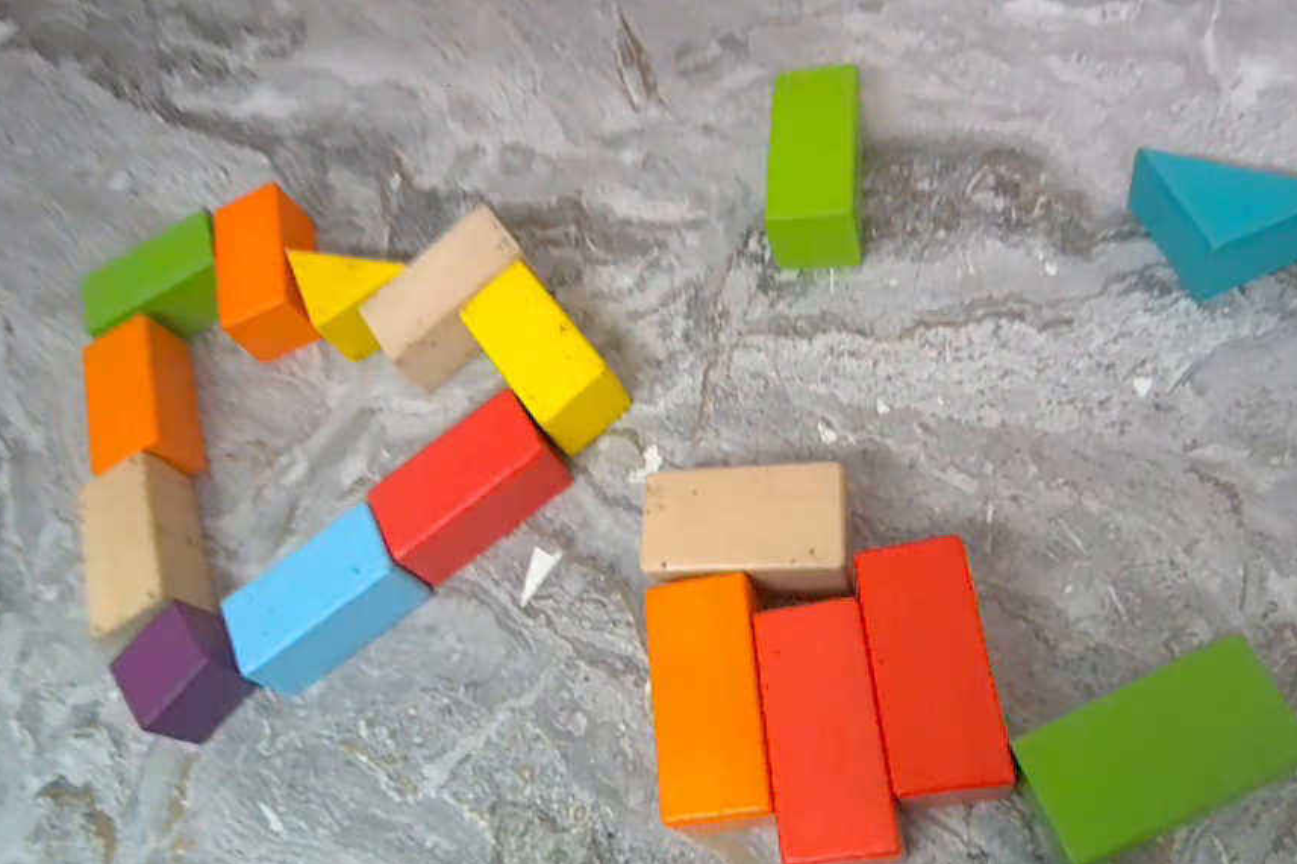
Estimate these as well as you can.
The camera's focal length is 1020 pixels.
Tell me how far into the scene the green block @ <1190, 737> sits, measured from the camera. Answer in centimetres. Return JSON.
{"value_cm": 24.0}

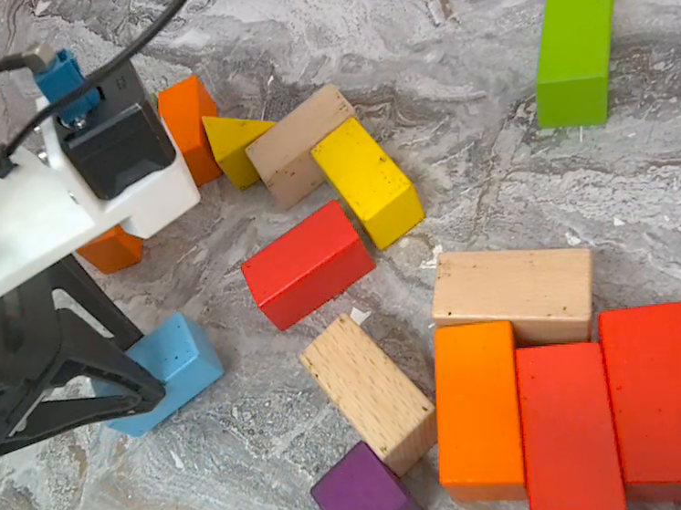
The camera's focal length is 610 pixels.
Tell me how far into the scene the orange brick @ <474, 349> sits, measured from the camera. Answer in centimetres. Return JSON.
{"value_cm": 24.1}

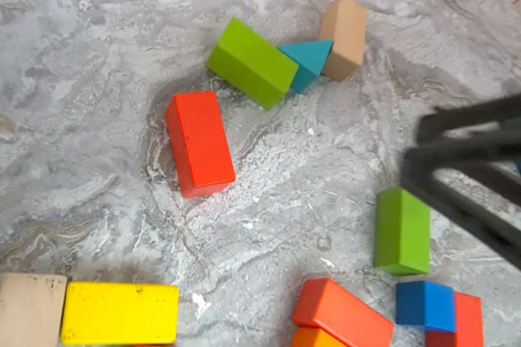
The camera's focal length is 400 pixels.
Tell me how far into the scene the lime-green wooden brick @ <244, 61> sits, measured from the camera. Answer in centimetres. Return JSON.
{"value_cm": 28.2}

